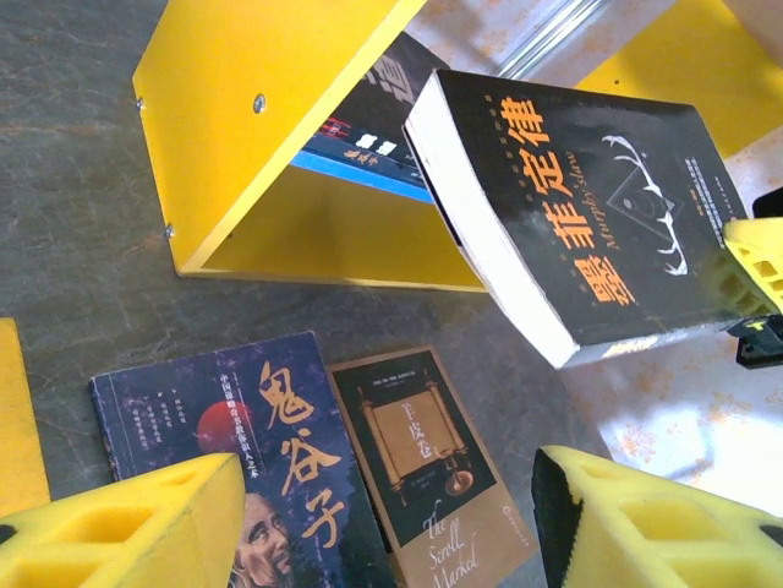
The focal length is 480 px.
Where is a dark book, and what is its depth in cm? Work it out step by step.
Location: (585, 202)
Endpoints: (531, 83), (657, 345)
Size in the image = √((657 − 531)² + (345 − 83)²) = 291 px
Real size ≈ 14.7 cm
Distance from the camera = focal length × real size / size in the image = 480 × 14.7 / 291 = 24.2 cm
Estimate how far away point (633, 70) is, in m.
0.61
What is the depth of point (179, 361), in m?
0.30
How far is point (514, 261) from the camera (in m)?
0.20
